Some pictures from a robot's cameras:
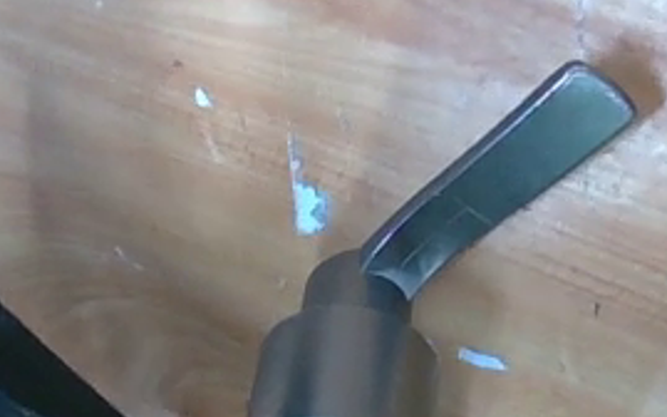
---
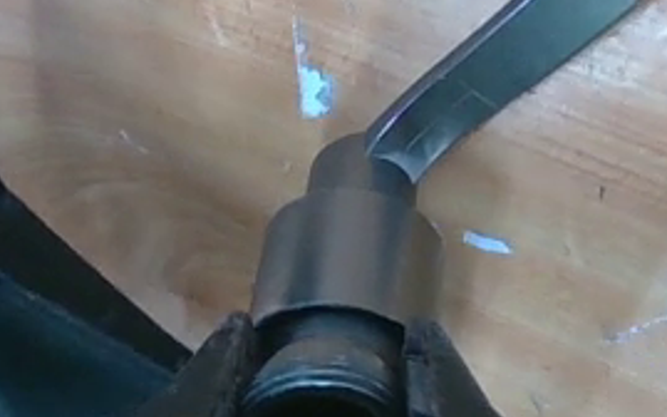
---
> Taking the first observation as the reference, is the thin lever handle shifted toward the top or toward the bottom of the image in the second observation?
toward the top
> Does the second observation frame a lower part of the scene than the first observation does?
yes
